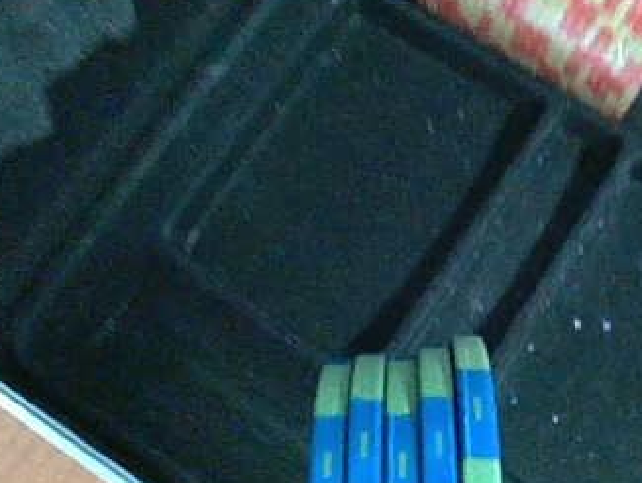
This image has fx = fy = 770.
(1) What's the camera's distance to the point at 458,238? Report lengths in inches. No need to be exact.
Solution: About 9 in from the camera.
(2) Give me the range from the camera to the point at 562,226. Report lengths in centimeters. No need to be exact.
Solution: It's about 22 cm away.
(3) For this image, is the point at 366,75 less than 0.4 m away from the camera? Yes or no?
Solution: Yes
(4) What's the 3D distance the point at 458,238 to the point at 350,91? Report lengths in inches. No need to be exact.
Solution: It's about 2 in.
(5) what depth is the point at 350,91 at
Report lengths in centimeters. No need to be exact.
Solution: 23 cm.
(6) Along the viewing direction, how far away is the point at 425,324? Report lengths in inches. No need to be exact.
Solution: 8 in.
